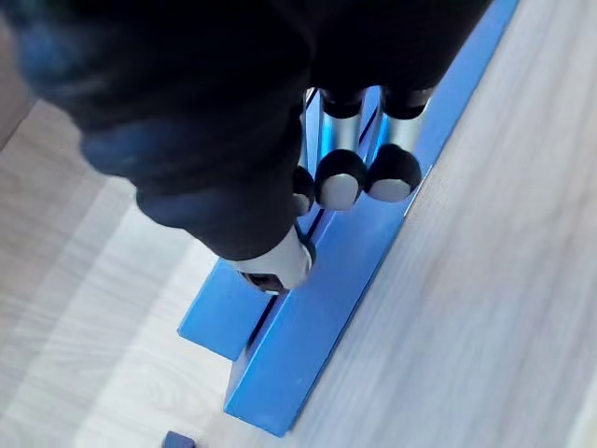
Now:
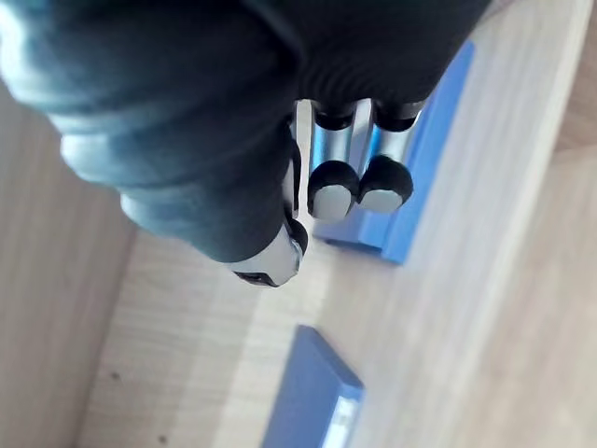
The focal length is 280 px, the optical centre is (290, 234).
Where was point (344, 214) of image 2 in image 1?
moved
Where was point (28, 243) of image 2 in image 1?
out of view
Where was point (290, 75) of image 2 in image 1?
on the gripper
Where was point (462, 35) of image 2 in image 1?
on the gripper
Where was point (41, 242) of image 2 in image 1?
out of view
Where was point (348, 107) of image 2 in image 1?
on the gripper
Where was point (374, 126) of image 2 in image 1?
on the gripper
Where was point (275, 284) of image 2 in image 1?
on the gripper
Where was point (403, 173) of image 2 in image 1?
on the gripper
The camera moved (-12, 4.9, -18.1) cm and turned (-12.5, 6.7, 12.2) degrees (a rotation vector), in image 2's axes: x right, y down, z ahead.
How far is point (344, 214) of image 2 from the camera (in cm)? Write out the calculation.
In image 1: it moved, so can't triangulate
Depth by eye ~ 12.4 cm
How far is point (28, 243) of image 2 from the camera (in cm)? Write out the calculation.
In image 1: out of view, so can't triangulate
Depth by eye ~ 22.0 cm
